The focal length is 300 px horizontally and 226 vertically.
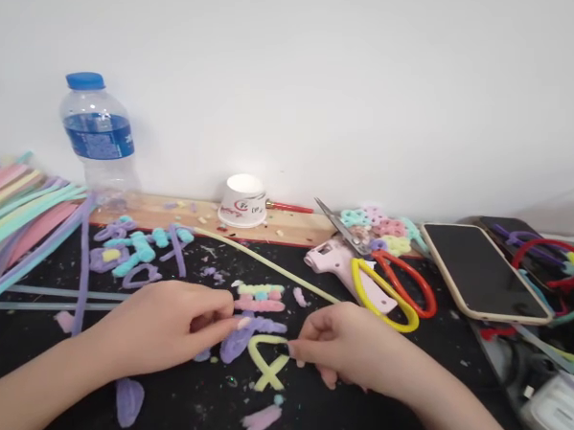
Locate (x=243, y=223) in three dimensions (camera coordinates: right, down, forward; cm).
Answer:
(-6.1, 1.3, 41.1)

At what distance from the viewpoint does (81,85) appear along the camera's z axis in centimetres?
25.1

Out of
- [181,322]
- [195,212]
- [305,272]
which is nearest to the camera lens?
[181,322]

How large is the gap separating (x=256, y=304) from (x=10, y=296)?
0.789 feet

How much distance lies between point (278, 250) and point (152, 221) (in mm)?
176

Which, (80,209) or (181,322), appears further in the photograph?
(80,209)

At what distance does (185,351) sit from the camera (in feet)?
0.796

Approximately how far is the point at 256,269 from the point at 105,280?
0.162 metres

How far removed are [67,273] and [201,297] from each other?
0.573 feet

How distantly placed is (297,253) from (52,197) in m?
0.330

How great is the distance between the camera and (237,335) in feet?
0.977

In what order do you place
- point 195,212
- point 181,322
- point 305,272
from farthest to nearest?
point 195,212
point 305,272
point 181,322

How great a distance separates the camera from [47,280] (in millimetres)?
312

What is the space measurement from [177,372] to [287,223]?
24.8 cm

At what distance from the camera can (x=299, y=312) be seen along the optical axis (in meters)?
0.335

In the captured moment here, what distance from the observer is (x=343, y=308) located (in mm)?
289

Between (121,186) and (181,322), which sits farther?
(121,186)

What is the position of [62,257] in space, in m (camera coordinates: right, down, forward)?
(-0.252, 0.061, 0.334)

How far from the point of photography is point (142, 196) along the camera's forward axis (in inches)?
17.03

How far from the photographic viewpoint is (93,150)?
296 mm

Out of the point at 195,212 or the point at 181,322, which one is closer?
the point at 181,322

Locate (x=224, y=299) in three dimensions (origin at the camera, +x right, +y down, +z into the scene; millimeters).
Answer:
(-55, 93, 274)

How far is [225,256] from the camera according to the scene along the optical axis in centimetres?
37.4
